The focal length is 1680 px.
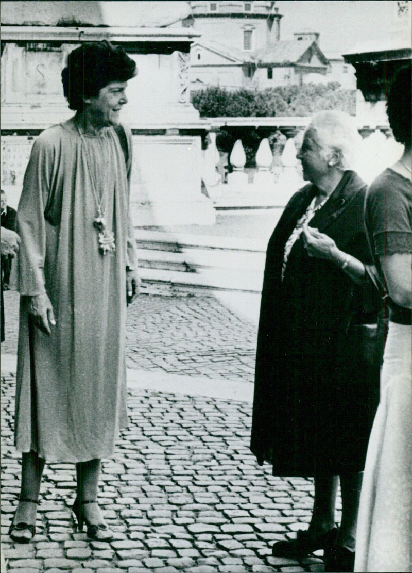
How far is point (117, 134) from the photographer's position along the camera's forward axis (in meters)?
6.60

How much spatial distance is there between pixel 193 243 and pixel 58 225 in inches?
152

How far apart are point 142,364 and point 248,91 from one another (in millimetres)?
3001

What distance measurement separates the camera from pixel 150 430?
8.54m

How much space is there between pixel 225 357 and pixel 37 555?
410 centimetres

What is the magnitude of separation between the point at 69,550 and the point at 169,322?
13.4 ft

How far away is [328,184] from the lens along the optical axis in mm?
6135

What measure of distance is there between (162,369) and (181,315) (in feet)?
2.18

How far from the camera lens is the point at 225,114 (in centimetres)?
806

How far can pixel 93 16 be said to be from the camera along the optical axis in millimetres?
7073

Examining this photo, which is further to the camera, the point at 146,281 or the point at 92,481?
the point at 146,281

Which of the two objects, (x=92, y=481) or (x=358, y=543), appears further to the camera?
(x=92, y=481)

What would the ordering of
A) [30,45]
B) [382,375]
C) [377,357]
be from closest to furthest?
[382,375] < [377,357] < [30,45]

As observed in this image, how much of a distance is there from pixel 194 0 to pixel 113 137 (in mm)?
663

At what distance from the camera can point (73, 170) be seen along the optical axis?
6.38 m

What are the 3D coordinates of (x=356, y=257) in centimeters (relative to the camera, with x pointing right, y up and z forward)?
(54, 10, 606)

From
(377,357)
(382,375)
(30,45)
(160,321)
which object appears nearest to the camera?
(382,375)

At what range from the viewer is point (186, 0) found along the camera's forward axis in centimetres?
675

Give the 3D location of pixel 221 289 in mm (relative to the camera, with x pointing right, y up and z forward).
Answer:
(99, -19, 10625)

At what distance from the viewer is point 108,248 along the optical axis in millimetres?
6512

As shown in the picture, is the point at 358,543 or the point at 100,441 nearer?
the point at 358,543

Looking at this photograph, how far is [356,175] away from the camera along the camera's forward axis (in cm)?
612

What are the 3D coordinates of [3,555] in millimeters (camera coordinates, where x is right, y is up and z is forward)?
(-752, -996, 6251)
